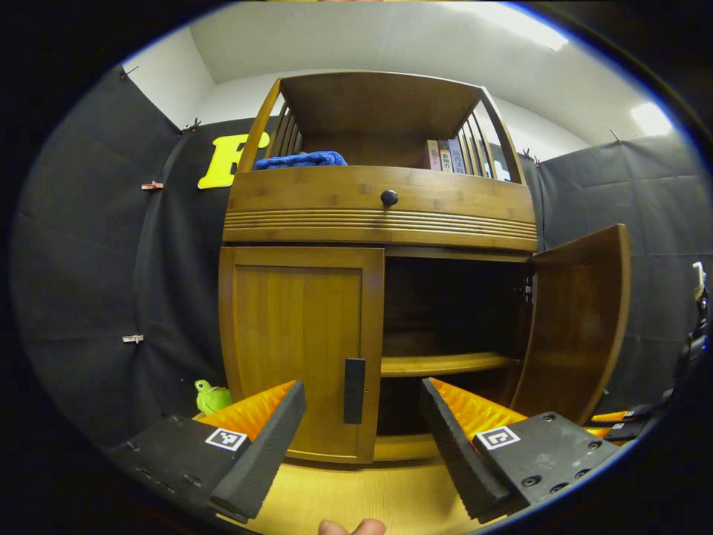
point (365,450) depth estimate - 341 mm.
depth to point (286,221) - 367 mm.
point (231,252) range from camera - 364 mm.
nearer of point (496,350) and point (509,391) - Point (509,391).
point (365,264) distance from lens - 360 mm.
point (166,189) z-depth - 751 mm.
